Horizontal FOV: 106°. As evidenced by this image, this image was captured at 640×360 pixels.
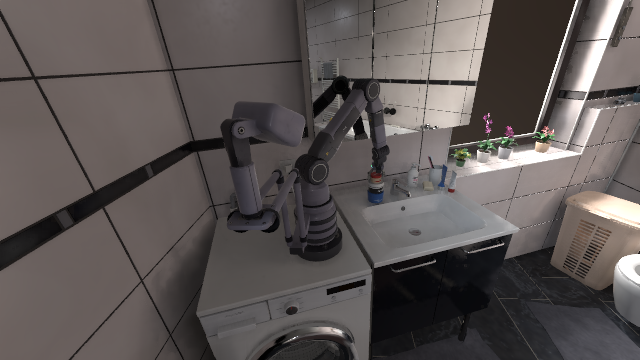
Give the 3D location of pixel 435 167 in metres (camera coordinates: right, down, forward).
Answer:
(0.666, -0.072, 1.409)

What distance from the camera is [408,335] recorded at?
1491mm

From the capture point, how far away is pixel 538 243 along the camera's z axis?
2.002m

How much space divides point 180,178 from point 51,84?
1.679 feet

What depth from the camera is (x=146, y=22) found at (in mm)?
887

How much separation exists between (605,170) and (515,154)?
29.26 inches

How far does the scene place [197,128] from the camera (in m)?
1.106

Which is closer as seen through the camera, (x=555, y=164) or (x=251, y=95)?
(x=251, y=95)

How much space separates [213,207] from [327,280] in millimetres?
752

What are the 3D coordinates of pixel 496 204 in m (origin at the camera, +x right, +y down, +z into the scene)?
(1.214, 0.168, 1.681)

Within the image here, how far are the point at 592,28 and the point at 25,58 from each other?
2.623 m

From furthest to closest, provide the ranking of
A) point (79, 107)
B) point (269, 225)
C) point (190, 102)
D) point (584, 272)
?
point (584, 272) → point (190, 102) → point (79, 107) → point (269, 225)

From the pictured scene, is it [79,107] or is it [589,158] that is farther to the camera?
[589,158]

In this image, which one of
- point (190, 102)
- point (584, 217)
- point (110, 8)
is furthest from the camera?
point (584, 217)

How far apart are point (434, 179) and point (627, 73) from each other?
1545 millimetres

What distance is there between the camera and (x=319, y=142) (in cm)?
85.0

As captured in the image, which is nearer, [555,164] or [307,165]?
[307,165]

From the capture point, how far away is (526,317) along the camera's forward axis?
1543 mm

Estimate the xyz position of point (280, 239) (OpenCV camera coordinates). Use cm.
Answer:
(-17.2, 26.0, 106.8)

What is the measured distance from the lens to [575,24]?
1.527m

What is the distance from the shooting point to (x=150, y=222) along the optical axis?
88.5 cm

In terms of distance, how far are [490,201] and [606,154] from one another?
95.9 centimetres

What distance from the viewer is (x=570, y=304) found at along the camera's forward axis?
5.254ft
